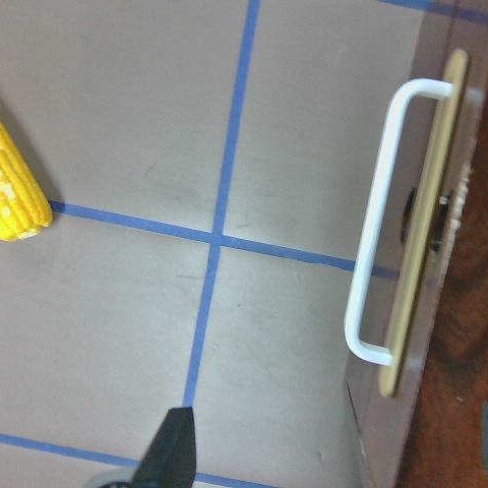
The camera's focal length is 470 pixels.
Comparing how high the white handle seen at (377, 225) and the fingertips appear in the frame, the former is higher.
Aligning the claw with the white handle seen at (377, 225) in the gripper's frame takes 3.6 centimeters right and 5.5 centimeters up.
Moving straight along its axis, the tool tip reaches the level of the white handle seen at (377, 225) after 14.2 centimeters.
